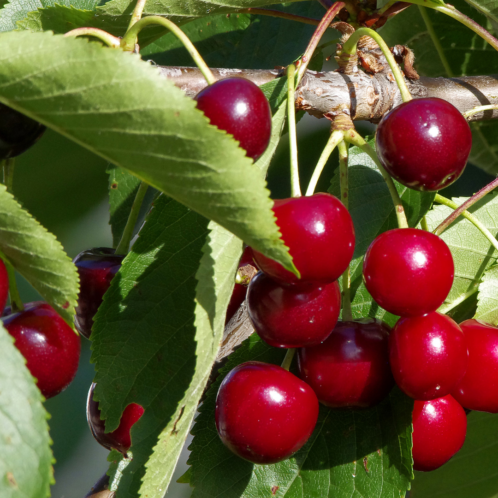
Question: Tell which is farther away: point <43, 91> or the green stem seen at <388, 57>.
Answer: The green stem seen at <388, 57> is farther.

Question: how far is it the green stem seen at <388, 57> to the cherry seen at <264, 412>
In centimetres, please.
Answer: 8.1 cm or so.

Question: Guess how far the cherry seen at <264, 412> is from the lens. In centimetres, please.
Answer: 19.4 cm or so.

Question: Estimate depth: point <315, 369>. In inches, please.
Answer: I'd say 7.9 in.

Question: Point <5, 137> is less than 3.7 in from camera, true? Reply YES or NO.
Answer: NO

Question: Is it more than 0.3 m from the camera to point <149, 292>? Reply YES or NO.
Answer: NO

